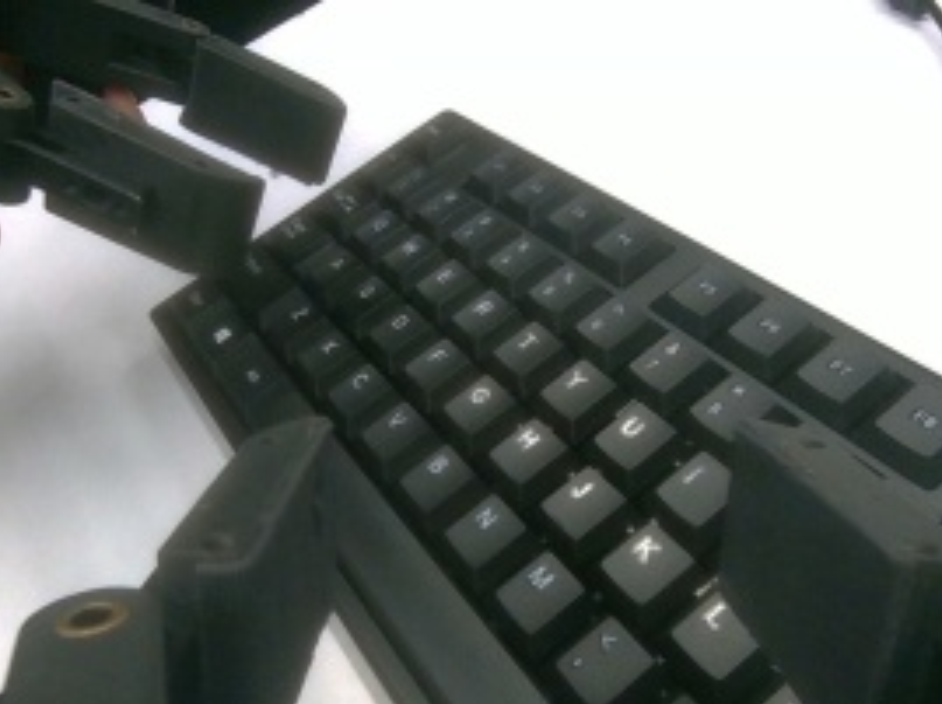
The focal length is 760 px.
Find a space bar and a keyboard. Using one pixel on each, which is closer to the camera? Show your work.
Space bar: pixel (485, 695), depth ≈ 14.2 cm
Keyboard: pixel (537, 355), depth ≈ 18.6 cm
Comparison: 14.2 < 18.6
Closer: space bar
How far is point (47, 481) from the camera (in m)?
0.235
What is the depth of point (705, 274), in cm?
18.7
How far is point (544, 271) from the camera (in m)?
0.207
